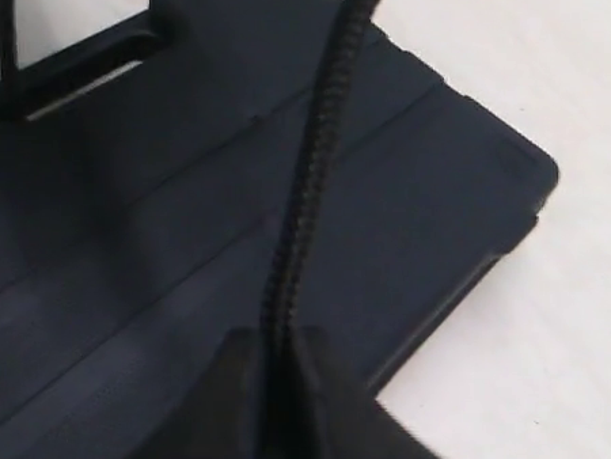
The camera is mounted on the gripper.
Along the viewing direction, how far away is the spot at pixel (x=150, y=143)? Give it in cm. 26.7cm.
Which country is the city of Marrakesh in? Marrakesh is in Morocco.
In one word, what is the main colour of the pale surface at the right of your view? White
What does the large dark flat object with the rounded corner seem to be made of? Hard plastic
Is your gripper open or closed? I can't tell, because the dark shape at the bottom edge is too blurry to show whether the gripper is open or closed.
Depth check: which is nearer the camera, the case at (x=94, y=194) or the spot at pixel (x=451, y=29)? The case at (x=94, y=194).
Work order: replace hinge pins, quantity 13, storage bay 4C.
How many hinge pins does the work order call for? The work order calls for 13 hinge pins.
